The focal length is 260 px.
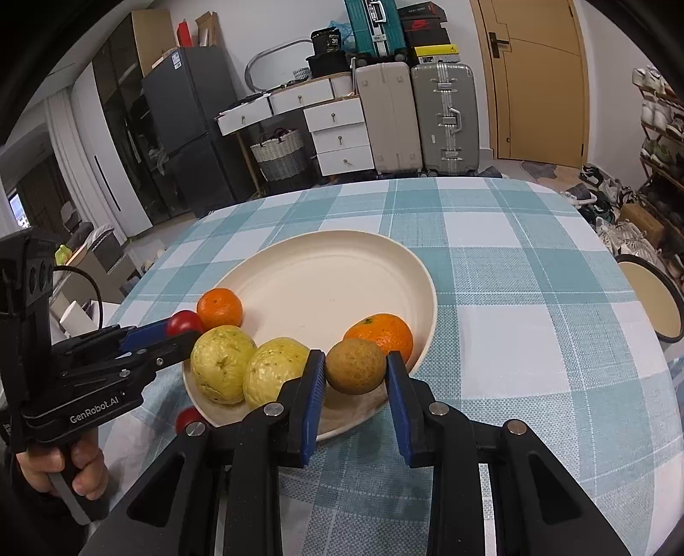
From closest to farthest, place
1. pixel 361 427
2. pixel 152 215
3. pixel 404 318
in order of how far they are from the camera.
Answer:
pixel 361 427 → pixel 404 318 → pixel 152 215

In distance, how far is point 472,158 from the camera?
1.342 meters

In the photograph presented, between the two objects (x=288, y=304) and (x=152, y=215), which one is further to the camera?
(x=152, y=215)

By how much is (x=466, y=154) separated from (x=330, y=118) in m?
0.876

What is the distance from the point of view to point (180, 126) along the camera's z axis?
133.6 centimetres

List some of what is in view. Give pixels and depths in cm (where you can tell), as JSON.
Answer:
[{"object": "round stool", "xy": [650, 300]}, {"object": "cream plate", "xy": [325, 278], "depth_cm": 24.0}, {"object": "tomato", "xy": [185, 322], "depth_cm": 16.5}, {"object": "brown kiwi", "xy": [356, 368], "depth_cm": 11.1}]

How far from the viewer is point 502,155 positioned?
1636 millimetres

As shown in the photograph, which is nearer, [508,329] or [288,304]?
[508,329]

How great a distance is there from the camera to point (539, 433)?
11.1 cm

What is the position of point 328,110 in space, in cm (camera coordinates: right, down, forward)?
(-16.4, -116.0, 134.0)

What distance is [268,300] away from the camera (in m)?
0.237

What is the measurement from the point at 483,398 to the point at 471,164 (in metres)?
1.650

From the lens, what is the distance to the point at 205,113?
129.1 centimetres

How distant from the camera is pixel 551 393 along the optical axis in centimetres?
12.5

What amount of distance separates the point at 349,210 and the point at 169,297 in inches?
11.04

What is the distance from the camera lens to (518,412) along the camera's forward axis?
12.5 cm

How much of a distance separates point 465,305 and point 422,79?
1513 mm

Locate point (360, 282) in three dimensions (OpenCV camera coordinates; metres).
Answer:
(0.005, -0.012, 0.227)
